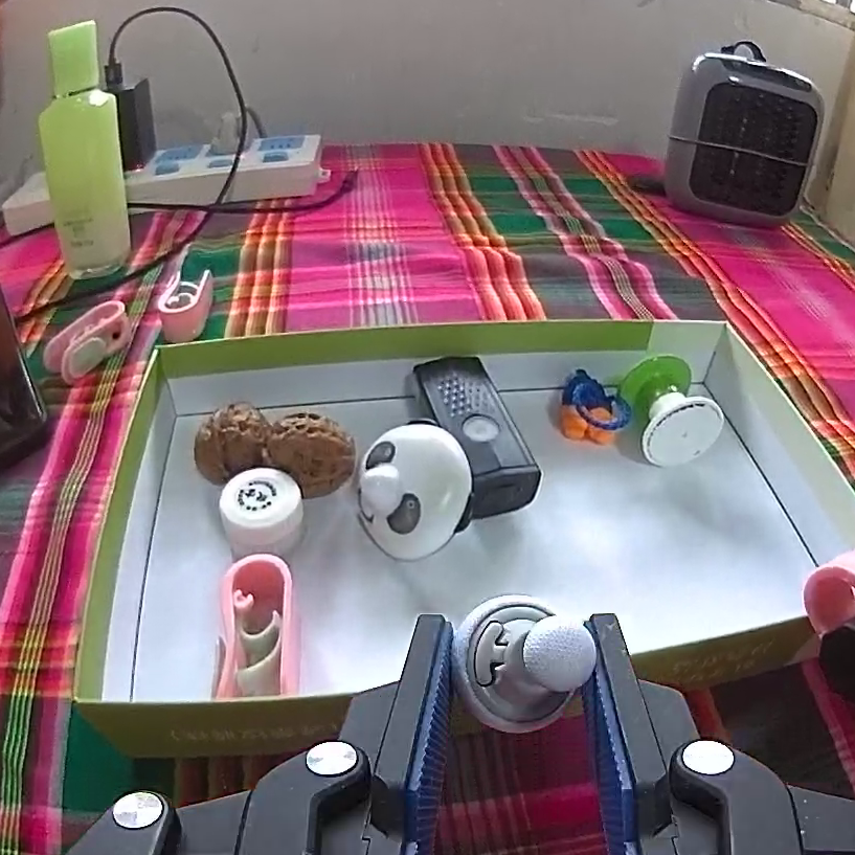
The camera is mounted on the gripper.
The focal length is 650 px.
Sorting detections by x descending, would the white cap located at 262,509 come before or after an object sitting exactly at the image centre?
after
If this photo is mirrored horizontally, which side of the panda toy will the white cap located at 262,509 be on, right or left?
right
Suppose the grey-and-white knobbed gadget and the white cap located at 262,509 traded spots. Would the grey-and-white knobbed gadget then be farther from the camera than the white cap located at 262,509?
yes
